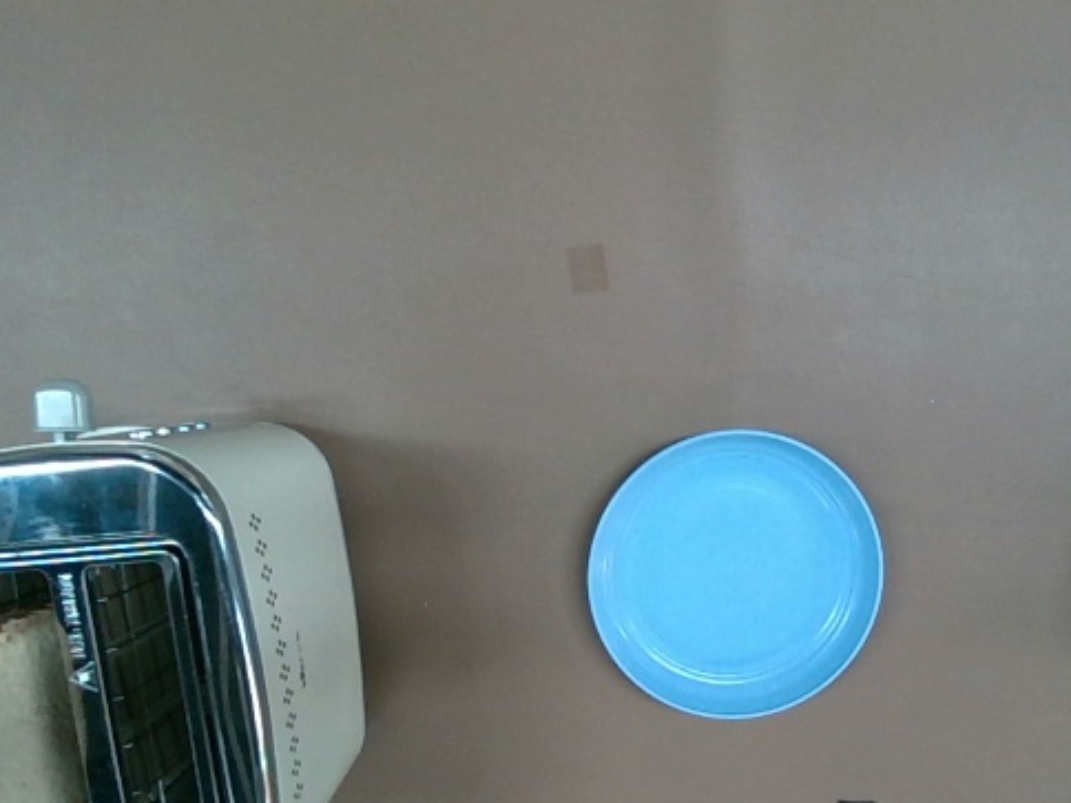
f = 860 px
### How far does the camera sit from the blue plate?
It's roughly 0.585 metres from the lens.

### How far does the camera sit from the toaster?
It's roughly 0.391 metres from the lens.

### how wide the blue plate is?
Something like 0.197 metres.

